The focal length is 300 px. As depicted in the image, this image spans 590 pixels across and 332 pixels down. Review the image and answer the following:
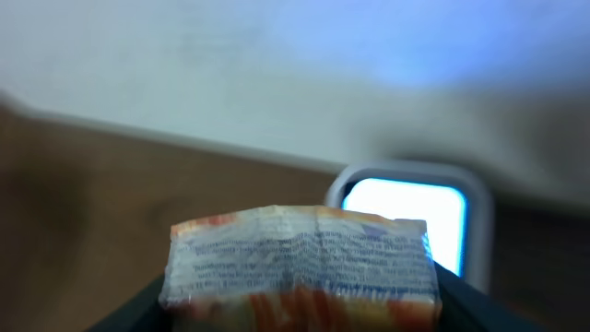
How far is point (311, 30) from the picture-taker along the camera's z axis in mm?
174

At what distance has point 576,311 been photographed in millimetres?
188

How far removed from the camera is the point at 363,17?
0.15 metres

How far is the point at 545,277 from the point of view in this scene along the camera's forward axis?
202 mm

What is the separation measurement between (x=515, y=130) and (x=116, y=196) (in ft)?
1.43

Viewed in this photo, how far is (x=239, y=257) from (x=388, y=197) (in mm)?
131

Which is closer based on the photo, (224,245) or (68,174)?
(224,245)

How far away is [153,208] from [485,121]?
0.35m

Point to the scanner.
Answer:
(406, 213)

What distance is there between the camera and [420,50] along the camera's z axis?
6.25 inches

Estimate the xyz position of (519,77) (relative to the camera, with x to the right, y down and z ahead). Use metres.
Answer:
(0.116, -0.045, 0.152)

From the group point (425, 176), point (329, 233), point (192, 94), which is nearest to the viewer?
point (329, 233)

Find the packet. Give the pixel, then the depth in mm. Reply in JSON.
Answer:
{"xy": [300, 254], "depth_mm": 63}

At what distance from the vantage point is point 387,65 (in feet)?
0.57

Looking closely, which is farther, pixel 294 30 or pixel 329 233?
pixel 294 30

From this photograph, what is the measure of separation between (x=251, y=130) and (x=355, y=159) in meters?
0.11

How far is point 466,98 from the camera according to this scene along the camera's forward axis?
17.5cm

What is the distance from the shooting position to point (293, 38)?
0.18m

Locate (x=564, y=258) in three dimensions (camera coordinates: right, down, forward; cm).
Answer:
(18.7, 6.5, 20.4)
